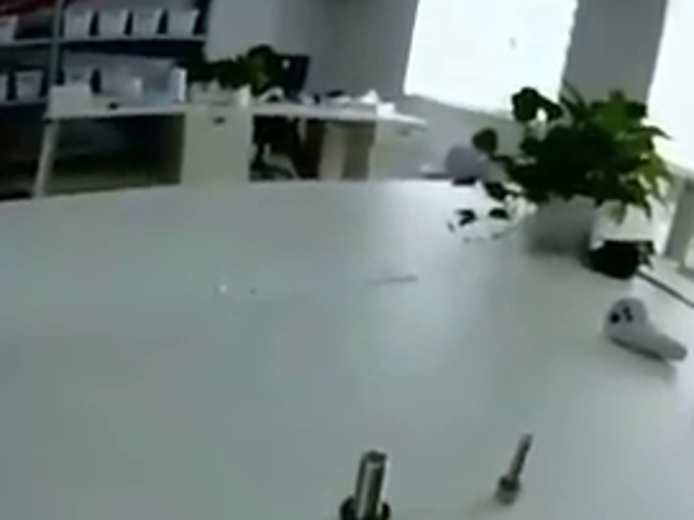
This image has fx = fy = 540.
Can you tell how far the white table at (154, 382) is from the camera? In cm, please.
Looks like 48.8 cm.

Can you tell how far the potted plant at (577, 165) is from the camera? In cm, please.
Looks like 101.6 cm.

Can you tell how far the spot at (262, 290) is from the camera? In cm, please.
Looks like 71.3 cm.

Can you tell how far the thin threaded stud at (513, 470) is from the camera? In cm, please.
Looks like 38.3 cm.

